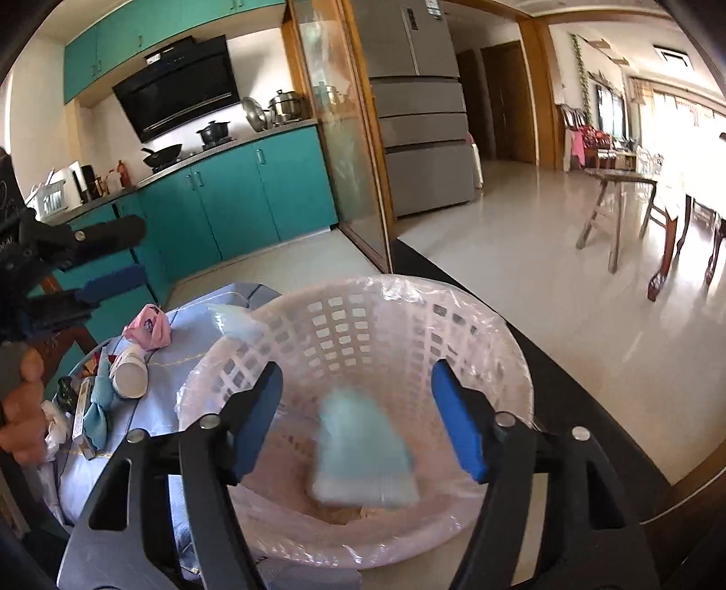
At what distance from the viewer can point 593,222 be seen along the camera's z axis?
39.86 inches

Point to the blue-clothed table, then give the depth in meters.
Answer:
(154,409), 0.248 meters

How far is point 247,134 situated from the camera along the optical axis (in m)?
1.747

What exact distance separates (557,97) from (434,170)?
299.9cm

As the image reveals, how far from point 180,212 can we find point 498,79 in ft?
15.522

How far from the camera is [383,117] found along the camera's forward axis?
1.493 meters

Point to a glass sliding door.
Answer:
(345, 150)

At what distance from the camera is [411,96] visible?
4.786ft

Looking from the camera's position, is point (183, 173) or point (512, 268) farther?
point (183, 173)

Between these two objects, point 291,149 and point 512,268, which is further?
point 291,149

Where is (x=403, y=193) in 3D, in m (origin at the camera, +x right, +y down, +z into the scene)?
(0.298, -0.684, 1.782)

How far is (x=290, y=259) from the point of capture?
163.9cm

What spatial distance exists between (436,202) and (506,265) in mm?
897

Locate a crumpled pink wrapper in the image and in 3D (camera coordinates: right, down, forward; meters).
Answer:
(148, 334), at (-0.325, 0.061, 0.337)

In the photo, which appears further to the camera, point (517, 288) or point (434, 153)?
point (434, 153)

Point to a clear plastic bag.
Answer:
(236,322)

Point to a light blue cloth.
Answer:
(363, 449)

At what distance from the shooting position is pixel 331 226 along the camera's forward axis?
193.4cm

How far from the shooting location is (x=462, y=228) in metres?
1.608

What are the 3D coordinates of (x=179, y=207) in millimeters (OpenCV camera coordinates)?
(-1161, -563, 1475)

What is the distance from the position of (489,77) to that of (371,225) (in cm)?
432.4

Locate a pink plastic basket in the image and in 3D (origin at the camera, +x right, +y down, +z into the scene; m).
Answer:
[399,284], at (0.044, -0.011, 0.298)

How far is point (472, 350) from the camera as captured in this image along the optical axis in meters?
0.250
